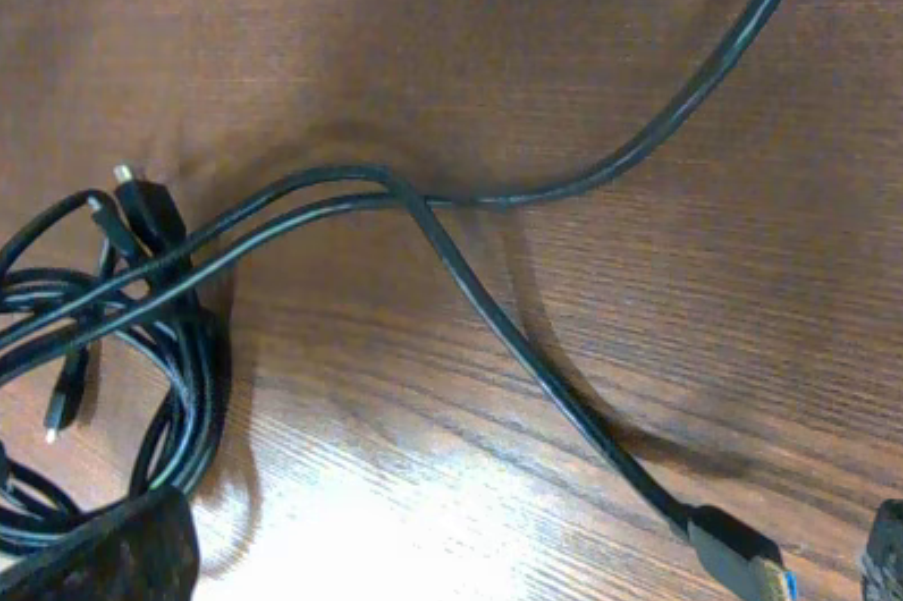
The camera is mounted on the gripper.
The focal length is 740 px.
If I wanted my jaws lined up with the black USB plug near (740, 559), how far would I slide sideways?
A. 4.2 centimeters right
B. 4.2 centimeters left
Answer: A
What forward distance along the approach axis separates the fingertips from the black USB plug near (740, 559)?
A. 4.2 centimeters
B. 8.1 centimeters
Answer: A
